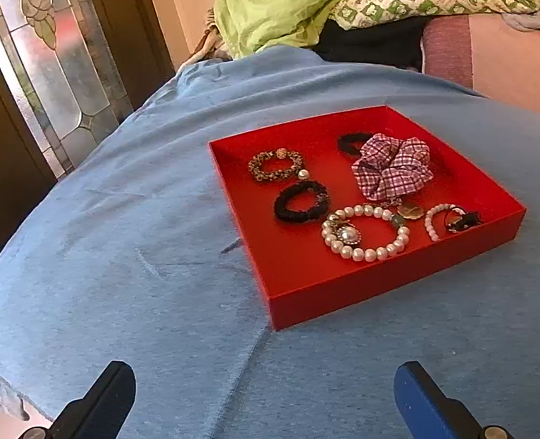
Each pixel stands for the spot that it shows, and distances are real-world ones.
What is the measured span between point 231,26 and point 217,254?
0.654m

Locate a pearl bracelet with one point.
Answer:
(377, 251)

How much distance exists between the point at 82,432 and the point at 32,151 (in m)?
0.915

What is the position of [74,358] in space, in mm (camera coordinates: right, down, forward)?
(-164, 109, 225)

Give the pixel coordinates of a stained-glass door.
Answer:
(46, 17)

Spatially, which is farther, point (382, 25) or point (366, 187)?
point (382, 25)

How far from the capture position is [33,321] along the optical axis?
10.25 inches

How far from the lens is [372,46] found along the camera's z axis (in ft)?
2.140

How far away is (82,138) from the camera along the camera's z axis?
876 mm

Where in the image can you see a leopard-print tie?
[275,164]

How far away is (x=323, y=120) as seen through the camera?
0.396 m

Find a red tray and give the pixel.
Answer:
[306,291]

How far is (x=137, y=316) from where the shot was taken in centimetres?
24.2

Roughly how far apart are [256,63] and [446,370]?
0.665 metres

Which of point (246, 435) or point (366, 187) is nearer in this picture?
point (246, 435)

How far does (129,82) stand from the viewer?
0.991 meters

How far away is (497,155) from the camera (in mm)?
355

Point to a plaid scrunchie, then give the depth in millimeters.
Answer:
(393, 167), 307 millimeters

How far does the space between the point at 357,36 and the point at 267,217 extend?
569 millimetres

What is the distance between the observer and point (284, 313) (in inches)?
7.99

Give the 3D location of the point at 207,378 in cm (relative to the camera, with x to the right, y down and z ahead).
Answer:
(-4.1, 10.2, 19.5)

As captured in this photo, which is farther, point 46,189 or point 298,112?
point 46,189
